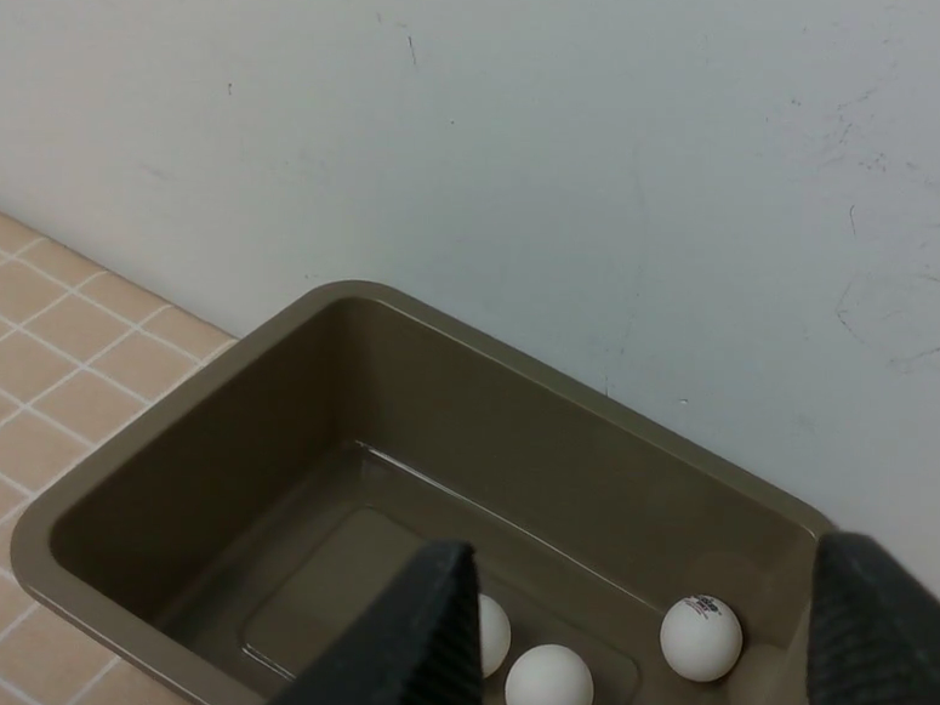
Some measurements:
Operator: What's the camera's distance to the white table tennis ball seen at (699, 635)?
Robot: 527 mm
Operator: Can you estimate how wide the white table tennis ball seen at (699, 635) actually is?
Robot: 40 mm
